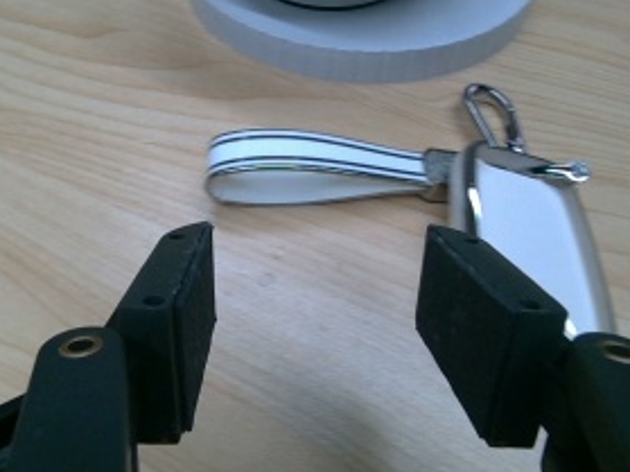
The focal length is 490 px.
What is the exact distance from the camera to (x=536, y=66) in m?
0.217

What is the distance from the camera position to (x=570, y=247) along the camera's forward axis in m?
0.143

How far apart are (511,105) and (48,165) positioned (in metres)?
0.176

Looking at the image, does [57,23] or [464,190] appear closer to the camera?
[464,190]

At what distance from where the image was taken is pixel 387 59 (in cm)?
19.8

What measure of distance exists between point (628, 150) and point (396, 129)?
0.086 m

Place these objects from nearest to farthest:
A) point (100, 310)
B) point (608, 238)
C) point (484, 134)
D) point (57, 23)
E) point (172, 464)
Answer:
point (172, 464), point (100, 310), point (608, 238), point (484, 134), point (57, 23)

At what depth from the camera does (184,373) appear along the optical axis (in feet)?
0.241

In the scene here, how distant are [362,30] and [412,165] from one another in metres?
0.072

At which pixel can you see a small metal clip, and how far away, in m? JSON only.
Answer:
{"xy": [486, 109], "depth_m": 0.201}

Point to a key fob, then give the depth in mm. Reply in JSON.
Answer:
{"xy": [534, 231], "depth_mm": 145}

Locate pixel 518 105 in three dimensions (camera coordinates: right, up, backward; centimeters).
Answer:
(8.0, 5.2, -20.3)

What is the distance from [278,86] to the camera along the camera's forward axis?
0.662ft

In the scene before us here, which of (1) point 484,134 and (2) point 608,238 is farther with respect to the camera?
(1) point 484,134

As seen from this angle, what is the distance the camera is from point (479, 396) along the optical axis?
0.082m

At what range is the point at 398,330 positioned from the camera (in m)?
0.144

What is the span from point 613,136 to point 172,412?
0.193 m

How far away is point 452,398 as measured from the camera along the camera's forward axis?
0.134 meters

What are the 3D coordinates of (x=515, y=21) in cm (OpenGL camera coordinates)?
(8.7, 9.3, -22.1)
